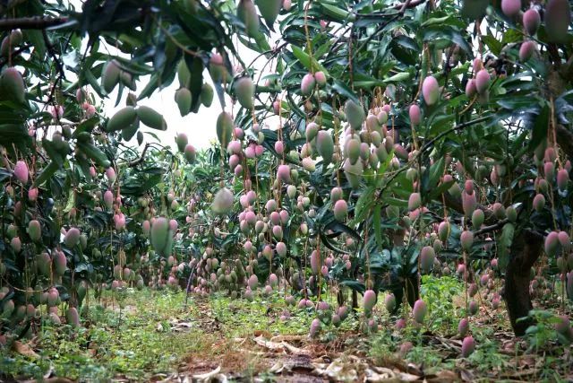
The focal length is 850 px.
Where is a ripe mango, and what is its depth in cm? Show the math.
Location: (159, 234)
Edge pixels: (158, 253), (160, 217)
Span in the image = √((160 − 158)² + (253 − 217)²) = 36 px
Real span ≈ 12.5 cm
Depth = focal length × real span ÷ span in the image = 850 × 12.5 ÷ 36 = 295.1 cm
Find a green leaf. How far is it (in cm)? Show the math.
Location: (540, 127)
Edge pixels: (532, 150), (547, 103)
Span in the image = √((547 − 532)² + (150 − 103)²) = 49 px
Real span ≈ 17.5 cm
Depth = focal length × real span ÷ span in the image = 850 × 17.5 ÷ 49 = 303.6 cm
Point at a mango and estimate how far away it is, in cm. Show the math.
Location: (224, 128)
Edge pixels: (224, 111), (224, 147)
Span in the image = 147 − 111 = 36 px
Real span ≈ 11.8 cm
Depth = focal length × real span ÷ span in the image = 850 × 11.8 ÷ 36 = 278.6 cm
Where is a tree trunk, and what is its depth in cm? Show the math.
Location: (521, 279)
Edge pixels: (515, 334), (526, 230)
Span in the image = √((526 − 515)² + (334 − 230)²) = 105 px
Real span ≈ 53.5 cm
Depth = focal length × real span ÷ span in the image = 850 × 53.5 ÷ 105 = 433.1 cm
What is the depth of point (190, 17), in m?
2.510
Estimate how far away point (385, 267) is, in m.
4.448
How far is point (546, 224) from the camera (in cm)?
403.0
